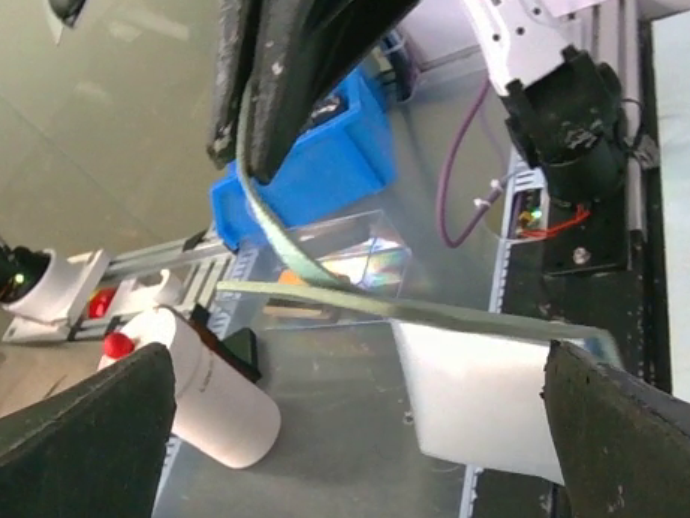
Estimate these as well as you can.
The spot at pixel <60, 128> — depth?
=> about 152.6 centimeters
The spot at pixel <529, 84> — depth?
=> about 49.3 centimeters
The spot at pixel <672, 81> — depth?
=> about 63.3 centimeters
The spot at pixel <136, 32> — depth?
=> about 127.5 centimeters
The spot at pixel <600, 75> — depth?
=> about 48.8 centimeters
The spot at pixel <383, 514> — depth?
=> about 50.6 centimeters
